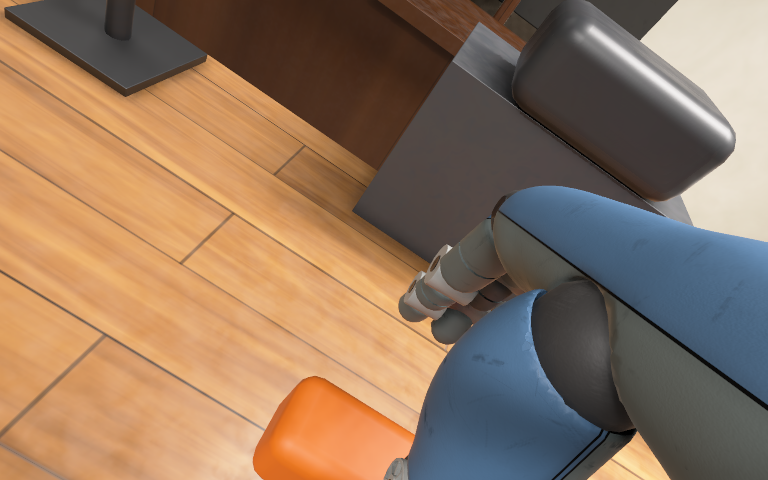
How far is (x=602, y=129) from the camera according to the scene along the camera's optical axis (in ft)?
2.090

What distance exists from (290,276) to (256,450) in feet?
1.509

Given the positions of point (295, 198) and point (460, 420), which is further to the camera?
point (295, 198)

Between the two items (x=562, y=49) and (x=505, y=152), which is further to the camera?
(x=505, y=152)

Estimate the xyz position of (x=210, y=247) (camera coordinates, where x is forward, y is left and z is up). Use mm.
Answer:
(687, 271, -12)

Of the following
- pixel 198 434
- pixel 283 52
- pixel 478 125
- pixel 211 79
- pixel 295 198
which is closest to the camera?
pixel 198 434

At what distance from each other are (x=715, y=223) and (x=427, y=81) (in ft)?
7.991

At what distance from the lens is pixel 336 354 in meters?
0.679

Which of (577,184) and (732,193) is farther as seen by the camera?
(732,193)

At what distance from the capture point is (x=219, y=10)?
185.1cm

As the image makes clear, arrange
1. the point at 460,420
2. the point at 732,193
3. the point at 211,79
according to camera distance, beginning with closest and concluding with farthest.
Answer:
the point at 460,420, the point at 211,79, the point at 732,193

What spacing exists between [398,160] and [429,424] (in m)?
0.702

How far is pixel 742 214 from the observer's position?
113.13 inches

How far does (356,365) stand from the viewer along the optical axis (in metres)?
0.685

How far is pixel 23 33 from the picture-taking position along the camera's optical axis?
770 mm

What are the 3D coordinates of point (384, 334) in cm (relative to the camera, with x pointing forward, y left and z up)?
(74.9, -0.1, -16.1)

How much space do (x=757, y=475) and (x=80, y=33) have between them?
105.0 cm

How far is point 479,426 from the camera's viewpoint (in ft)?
0.375

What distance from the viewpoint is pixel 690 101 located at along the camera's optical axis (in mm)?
600

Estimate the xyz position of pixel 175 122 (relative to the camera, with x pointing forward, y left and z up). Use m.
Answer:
(0.816, 0.387, 0.218)

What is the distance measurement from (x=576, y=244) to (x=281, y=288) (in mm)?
625

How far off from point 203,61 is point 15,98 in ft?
1.228

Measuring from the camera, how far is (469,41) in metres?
0.778
